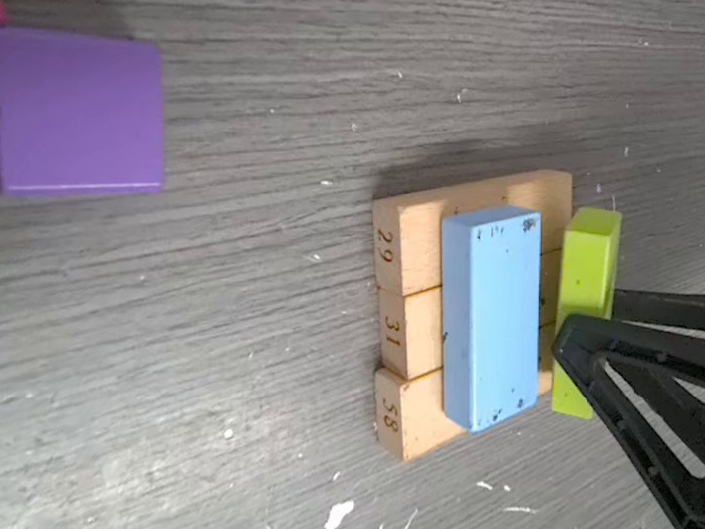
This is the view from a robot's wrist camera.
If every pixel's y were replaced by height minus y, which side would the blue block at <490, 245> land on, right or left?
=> right
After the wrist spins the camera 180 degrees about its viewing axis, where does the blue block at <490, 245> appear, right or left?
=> left
